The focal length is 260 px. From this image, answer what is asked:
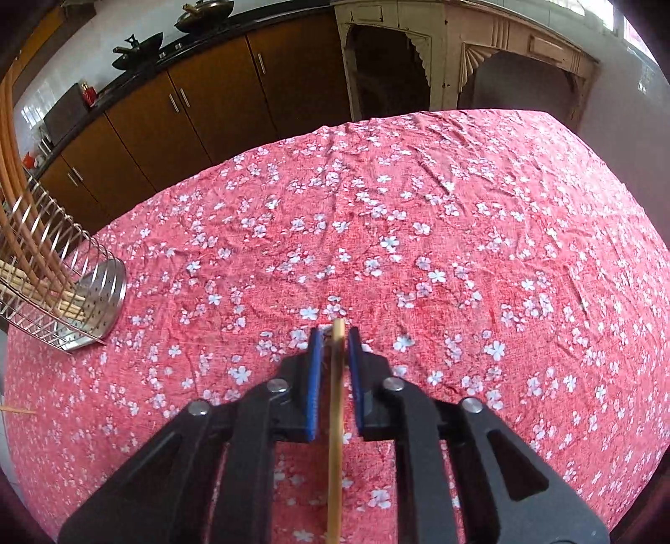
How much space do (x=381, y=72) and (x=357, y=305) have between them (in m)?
1.061

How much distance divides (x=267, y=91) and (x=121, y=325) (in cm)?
120.2

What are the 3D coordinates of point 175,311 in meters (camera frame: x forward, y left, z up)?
(0.154, 0.111, -0.027)

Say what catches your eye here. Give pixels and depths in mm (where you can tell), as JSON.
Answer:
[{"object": "bench", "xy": [461, 234], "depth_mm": 158}, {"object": "pale chopstick", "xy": [335, 435], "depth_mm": 103}, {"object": "wire basket", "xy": [63, 293]}]

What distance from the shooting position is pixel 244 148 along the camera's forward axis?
117.3cm

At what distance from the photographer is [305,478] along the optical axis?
97 mm

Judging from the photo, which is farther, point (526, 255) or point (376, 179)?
point (376, 179)

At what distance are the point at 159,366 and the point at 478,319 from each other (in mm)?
201

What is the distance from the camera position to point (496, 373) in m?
0.110

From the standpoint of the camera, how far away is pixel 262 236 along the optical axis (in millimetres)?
177

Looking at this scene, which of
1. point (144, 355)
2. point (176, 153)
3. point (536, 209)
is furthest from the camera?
point (176, 153)

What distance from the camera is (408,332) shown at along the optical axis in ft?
0.427

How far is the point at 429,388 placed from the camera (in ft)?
0.372

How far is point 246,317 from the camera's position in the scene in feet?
0.479

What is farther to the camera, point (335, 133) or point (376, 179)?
point (335, 133)

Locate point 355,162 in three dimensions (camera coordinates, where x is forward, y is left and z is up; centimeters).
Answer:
(20.9, -1.8, 9.6)

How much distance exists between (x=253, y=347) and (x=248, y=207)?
0.114 m

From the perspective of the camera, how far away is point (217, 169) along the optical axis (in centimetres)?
22.9
